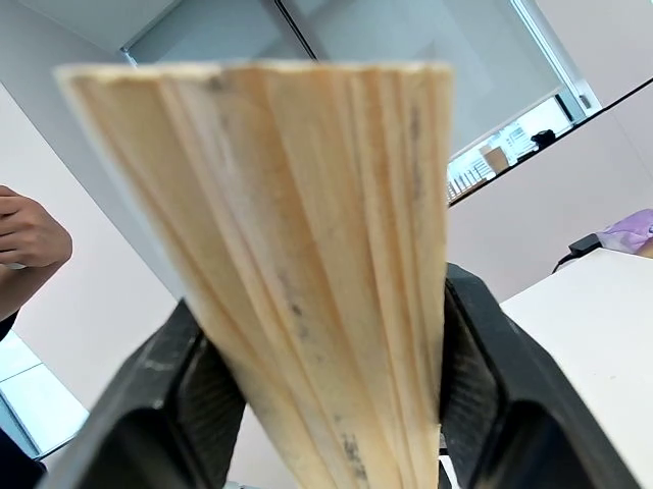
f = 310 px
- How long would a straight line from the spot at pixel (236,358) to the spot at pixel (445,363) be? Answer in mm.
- 44 millimeters
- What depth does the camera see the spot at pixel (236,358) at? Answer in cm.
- 6.2 centimeters
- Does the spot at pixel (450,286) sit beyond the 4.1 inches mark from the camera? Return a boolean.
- false
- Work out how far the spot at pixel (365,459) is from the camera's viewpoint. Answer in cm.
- 7.3 centimeters
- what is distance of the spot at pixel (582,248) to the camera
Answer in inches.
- 33.9 inches
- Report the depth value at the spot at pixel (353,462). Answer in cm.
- 7.3 centimeters
